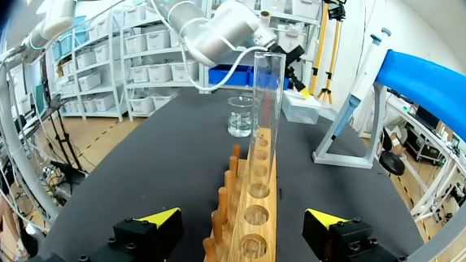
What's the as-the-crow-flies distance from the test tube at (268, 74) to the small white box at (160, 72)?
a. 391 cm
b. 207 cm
b
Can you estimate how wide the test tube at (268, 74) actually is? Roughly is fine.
2 cm
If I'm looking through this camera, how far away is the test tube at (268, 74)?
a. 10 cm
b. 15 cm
a
